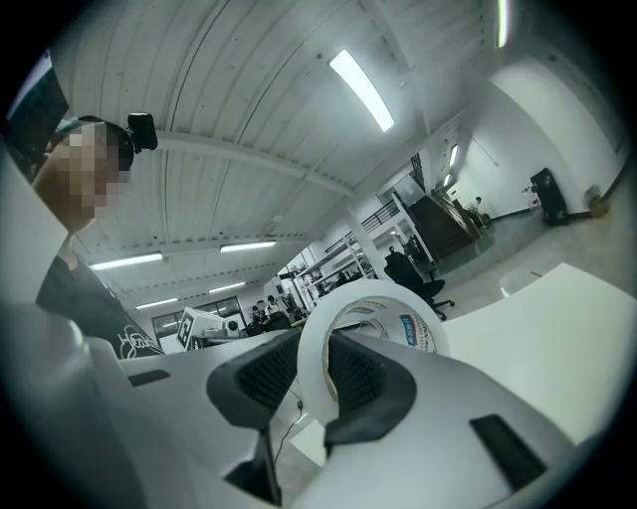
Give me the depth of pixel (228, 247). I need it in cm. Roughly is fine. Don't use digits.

Two hundred thirty-one centimetres.

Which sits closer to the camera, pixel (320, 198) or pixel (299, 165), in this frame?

Pixel (299, 165).

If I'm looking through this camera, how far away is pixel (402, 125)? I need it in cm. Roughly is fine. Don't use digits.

One hundred eighty-two centimetres.

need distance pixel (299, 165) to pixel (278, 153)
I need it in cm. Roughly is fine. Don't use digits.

Forty centimetres.

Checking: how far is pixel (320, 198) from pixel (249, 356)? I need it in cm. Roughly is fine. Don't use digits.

Three hundred fourteen centimetres.

